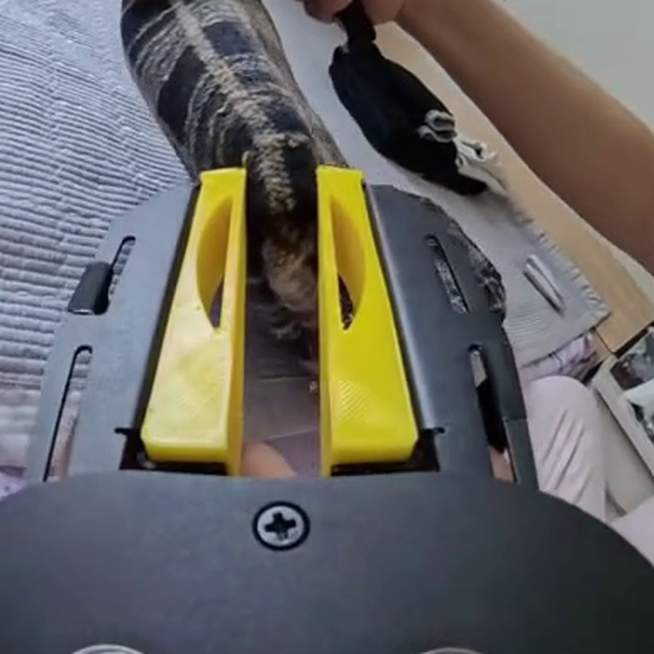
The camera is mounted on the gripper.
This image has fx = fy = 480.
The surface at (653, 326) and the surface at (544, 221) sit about 0.51 metres from each other.
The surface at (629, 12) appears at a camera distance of 1.29 metres.
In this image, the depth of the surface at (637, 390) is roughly 1.21 metres.
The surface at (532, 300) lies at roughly 1.20 metres from the camera.
